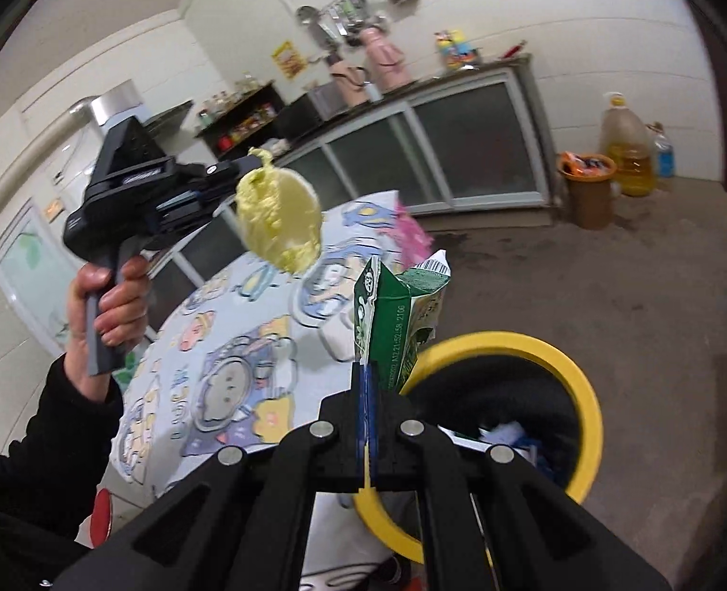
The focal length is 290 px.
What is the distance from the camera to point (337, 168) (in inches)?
60.54

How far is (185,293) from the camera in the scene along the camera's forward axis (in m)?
1.645

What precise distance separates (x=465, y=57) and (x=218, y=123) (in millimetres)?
2081

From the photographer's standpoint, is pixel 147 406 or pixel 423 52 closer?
pixel 147 406

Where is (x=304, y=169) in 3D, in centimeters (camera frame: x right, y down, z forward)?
(-37.6, -80.2, 172.2)

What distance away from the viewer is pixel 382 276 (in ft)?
0.422

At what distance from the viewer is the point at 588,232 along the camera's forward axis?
94.7cm

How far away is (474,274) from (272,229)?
1.080 metres

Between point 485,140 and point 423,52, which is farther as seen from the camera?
point 423,52

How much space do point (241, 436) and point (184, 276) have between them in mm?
1654

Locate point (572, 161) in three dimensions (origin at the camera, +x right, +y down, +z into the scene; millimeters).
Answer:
(840, -539, 861)

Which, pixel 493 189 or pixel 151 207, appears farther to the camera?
pixel 493 189

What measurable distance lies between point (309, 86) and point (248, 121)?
906mm

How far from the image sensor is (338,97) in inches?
62.70

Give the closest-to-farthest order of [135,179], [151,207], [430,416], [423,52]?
[135,179], [151,207], [430,416], [423,52]

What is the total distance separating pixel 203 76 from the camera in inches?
73.20

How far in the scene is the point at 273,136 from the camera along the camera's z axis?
2.264 m

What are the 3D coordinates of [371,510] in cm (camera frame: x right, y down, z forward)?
(0.8, 22.0, 24.0)

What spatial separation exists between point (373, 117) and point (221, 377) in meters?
1.228

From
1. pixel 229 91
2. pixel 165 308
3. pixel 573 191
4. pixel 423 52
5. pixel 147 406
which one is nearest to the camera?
pixel 147 406

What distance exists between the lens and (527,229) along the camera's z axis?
1.165m

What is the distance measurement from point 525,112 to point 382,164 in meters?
0.770

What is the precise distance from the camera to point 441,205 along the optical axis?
4.488 feet
